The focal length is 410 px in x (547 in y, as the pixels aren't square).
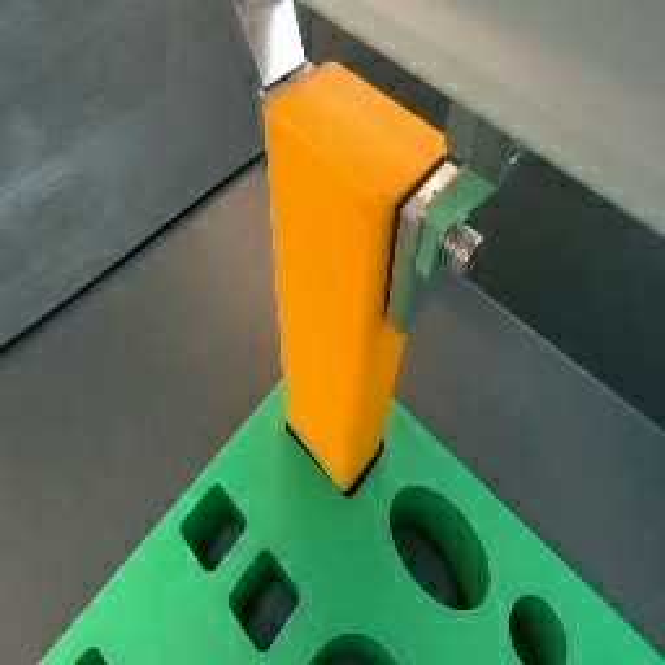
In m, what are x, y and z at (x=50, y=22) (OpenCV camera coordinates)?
(-0.234, -0.198, 0.342)

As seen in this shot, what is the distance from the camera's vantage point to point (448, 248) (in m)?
0.103

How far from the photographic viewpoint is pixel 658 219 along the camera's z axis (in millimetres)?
62

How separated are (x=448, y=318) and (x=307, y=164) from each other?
24.9cm

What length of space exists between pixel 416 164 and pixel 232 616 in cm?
17.2

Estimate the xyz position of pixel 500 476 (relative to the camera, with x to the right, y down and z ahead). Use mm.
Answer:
(120, 74, 276)

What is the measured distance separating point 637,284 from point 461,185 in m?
0.242

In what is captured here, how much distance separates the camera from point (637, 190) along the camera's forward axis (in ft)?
0.206

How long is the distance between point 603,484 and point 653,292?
10.2 centimetres

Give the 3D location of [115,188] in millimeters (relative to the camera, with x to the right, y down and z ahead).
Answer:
(-189, -98, 364)

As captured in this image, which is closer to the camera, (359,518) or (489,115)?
(489,115)

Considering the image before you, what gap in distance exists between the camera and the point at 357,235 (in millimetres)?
113

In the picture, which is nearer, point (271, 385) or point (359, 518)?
point (359, 518)

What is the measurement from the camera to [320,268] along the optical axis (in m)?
0.134

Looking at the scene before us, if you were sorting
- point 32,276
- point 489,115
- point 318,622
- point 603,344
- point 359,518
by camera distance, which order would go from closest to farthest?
point 489,115 < point 318,622 < point 359,518 < point 603,344 < point 32,276

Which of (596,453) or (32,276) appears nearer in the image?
(596,453)

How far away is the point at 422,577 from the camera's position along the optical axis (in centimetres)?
24.3

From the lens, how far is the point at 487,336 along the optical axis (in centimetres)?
33.1

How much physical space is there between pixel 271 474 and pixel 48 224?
0.867 feet

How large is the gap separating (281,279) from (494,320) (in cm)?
24.2

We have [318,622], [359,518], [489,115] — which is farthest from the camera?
[359,518]

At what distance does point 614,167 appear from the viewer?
0.064m

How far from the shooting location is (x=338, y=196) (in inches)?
4.39
